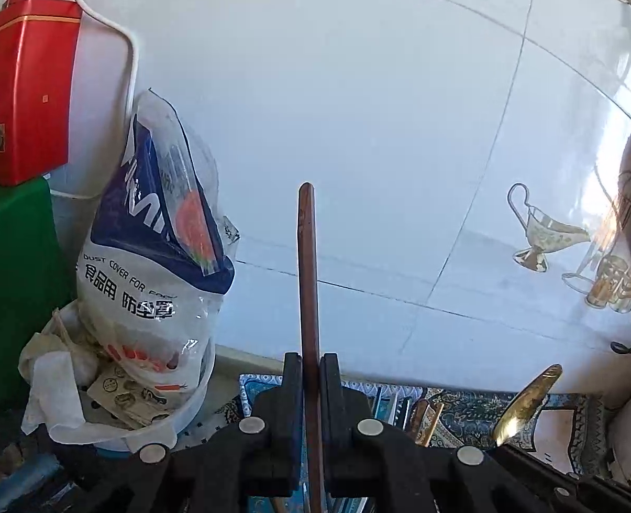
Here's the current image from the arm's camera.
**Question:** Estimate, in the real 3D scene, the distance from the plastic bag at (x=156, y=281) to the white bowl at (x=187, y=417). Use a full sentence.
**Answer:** Measured point to point, the plastic bag at (x=156, y=281) and the white bowl at (x=187, y=417) are 0.139 meters apart.

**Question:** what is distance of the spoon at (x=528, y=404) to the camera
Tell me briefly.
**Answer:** The spoon at (x=528, y=404) is at a depth of 0.116 meters.

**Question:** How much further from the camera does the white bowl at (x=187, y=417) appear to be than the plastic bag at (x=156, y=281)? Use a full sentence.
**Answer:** Relative to the plastic bag at (x=156, y=281), the white bowl at (x=187, y=417) is further back by 0.046 meters.

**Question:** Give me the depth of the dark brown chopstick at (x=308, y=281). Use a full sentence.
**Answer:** The dark brown chopstick at (x=308, y=281) sits 0.136 meters from the camera.

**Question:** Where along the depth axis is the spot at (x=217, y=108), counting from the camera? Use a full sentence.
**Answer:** The distance from the camera to the spot at (x=217, y=108) is 0.251 meters.

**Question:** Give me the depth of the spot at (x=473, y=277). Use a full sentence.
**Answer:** The z-distance from the camera to the spot at (x=473, y=277) is 0.306 meters.

